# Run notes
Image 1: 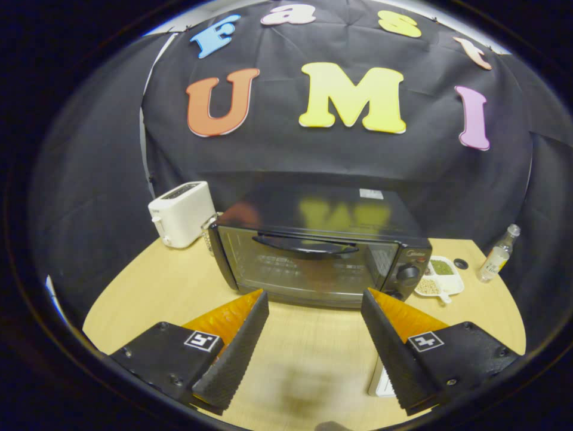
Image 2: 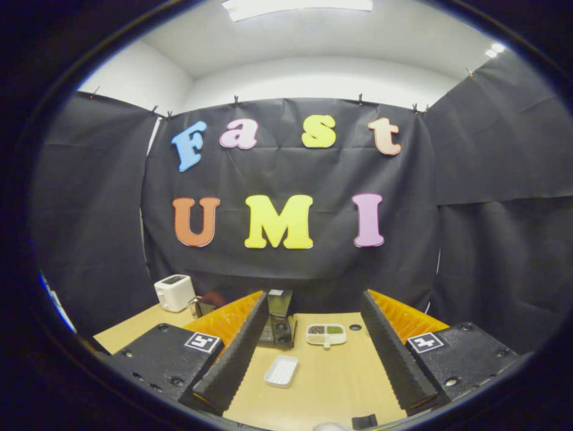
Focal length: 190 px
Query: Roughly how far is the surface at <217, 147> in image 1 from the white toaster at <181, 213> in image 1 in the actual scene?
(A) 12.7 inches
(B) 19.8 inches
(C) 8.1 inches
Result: A
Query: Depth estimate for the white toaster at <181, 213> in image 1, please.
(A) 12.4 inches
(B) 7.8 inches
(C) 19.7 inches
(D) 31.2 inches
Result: C
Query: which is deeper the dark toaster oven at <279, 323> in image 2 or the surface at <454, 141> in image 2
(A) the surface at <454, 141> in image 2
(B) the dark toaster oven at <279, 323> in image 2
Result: A
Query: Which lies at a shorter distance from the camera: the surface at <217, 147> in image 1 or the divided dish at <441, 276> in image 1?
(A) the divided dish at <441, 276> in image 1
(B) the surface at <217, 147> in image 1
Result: A
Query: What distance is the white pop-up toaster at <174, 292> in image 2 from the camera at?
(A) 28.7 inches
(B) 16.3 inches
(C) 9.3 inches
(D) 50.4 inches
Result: A
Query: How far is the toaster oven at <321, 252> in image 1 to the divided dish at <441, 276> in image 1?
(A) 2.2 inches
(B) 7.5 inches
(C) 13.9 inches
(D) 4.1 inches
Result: C
